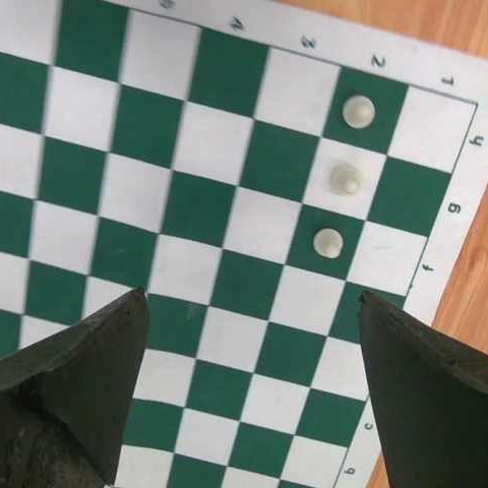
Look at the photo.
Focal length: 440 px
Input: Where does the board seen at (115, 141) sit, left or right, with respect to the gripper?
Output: Left.
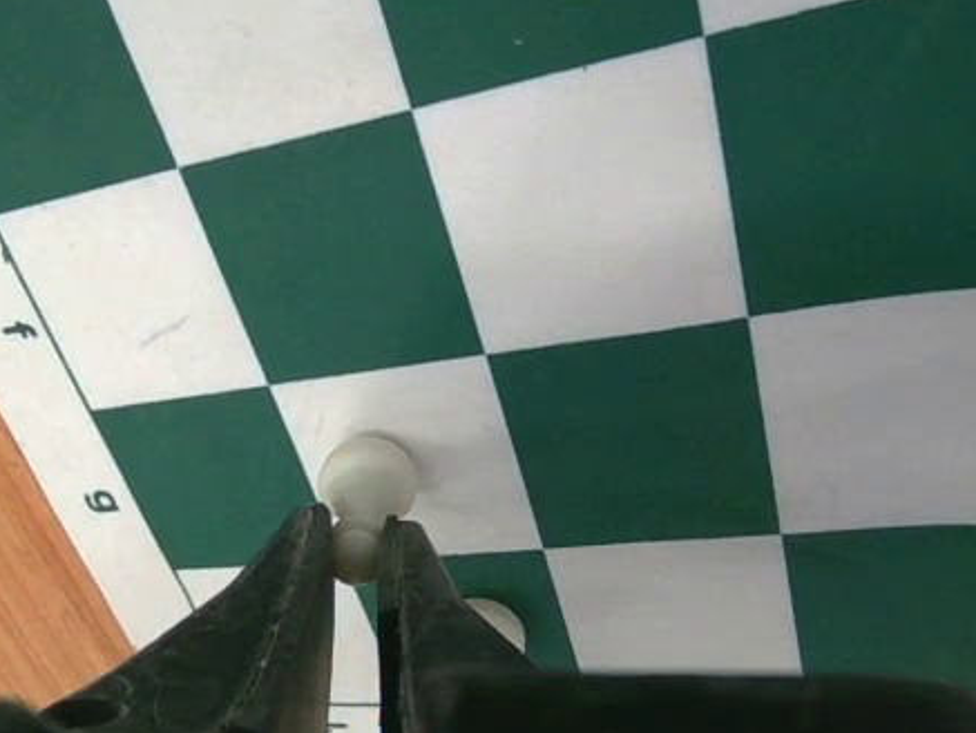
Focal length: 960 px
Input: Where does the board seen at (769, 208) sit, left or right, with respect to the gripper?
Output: Right.
